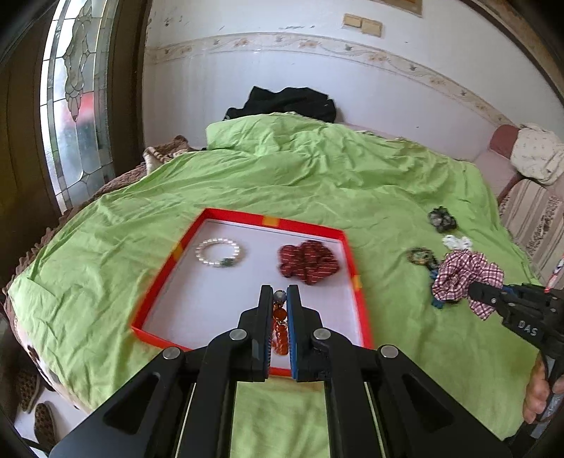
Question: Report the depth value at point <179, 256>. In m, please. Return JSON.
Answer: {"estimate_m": 0.301}

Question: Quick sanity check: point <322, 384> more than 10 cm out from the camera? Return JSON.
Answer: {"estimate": true}

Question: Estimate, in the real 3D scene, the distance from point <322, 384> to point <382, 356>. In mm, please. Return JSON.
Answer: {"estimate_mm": 172}

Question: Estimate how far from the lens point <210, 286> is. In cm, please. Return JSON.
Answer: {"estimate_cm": 27.6}

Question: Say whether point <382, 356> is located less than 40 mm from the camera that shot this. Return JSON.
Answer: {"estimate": false}

